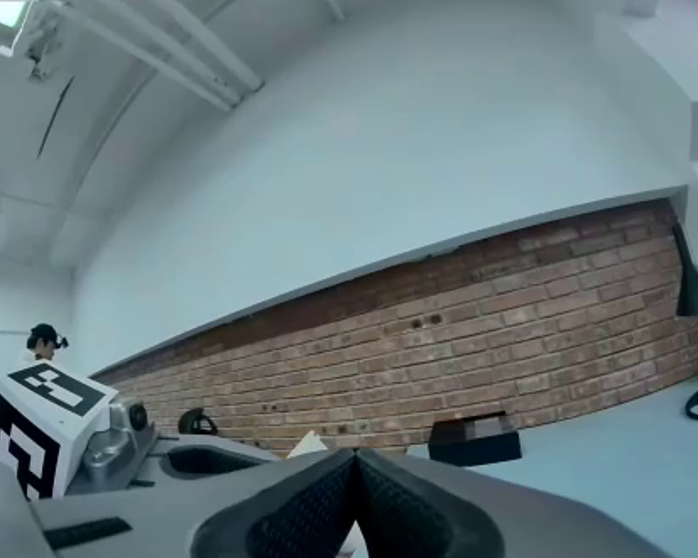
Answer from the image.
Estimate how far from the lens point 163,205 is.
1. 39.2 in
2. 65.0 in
2
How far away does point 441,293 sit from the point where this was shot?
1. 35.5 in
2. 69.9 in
1
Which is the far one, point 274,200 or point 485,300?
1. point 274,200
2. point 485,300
1
